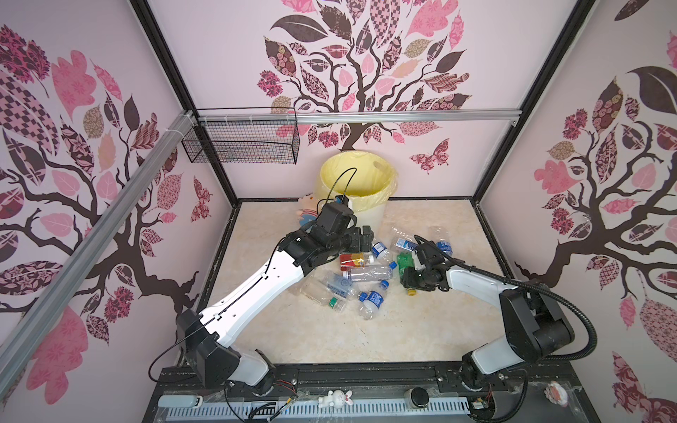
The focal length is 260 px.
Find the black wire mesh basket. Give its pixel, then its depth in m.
(269, 141), 0.810 m
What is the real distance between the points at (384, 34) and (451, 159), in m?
0.591
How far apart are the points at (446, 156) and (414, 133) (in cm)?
20.3
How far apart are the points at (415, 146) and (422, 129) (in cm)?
7.4
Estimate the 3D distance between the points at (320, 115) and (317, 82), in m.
0.111
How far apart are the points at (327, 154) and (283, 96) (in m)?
0.274
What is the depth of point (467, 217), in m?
1.168
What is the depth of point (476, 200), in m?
1.261
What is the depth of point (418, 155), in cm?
112.6
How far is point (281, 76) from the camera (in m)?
0.845
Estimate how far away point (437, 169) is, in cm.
117.9
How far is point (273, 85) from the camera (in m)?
0.870
